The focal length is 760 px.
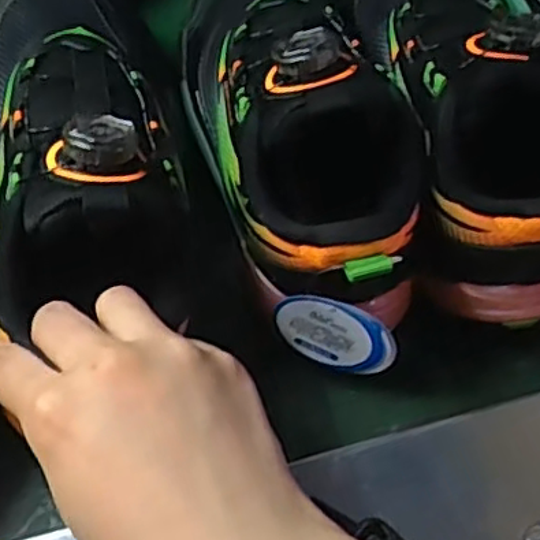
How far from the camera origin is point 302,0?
0.389 m

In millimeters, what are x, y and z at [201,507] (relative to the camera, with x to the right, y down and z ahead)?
(-20, 68, 223)

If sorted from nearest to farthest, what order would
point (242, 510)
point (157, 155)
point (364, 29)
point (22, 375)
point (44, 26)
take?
point (242, 510)
point (22, 375)
point (157, 155)
point (44, 26)
point (364, 29)

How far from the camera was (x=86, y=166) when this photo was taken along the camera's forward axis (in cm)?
28.2

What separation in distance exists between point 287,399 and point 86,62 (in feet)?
0.629

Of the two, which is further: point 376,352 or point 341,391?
point 341,391

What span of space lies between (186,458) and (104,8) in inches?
9.88

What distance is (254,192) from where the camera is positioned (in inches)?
12.87

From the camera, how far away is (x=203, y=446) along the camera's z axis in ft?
0.762

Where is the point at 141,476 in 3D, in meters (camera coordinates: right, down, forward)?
(-0.038, 0.060, 0.227)

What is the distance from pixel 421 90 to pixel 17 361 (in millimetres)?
213

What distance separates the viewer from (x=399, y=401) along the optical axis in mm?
385

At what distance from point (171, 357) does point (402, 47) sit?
0.689ft

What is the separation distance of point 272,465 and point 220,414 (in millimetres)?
22

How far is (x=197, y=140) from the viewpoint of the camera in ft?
1.343

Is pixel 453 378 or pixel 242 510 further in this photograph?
pixel 453 378

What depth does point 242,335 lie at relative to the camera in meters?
0.391

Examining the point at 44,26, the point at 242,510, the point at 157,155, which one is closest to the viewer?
the point at 242,510

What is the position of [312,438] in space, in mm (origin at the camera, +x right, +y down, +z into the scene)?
(21, 84, 388)

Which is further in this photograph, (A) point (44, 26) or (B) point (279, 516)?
(A) point (44, 26)

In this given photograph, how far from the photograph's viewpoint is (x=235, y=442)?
23.9 centimetres

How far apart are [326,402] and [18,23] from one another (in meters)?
0.244

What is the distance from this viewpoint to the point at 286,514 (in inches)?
9.00
